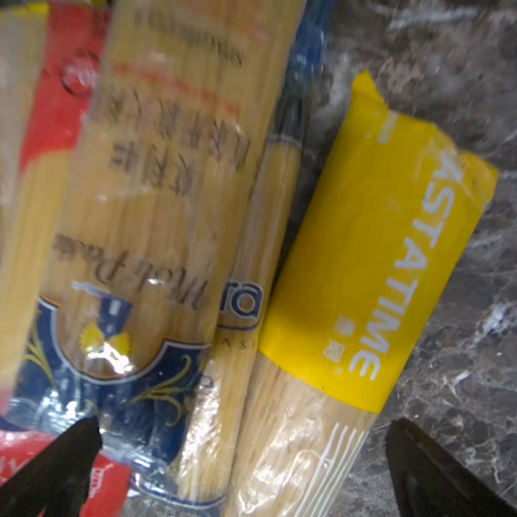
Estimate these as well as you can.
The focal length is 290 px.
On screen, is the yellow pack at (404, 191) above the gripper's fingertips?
Yes.

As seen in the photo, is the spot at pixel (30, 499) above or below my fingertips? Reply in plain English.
The spot at pixel (30, 499) appears below the fingertips in the photo.

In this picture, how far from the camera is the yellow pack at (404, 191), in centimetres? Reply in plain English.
In this image, the depth of the yellow pack at (404, 191) is roughly 14.4 cm.

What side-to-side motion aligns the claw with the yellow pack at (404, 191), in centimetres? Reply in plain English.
Compared with the fingertips, the yellow pack at (404, 191) sits off to the side by 8.3 cm right.

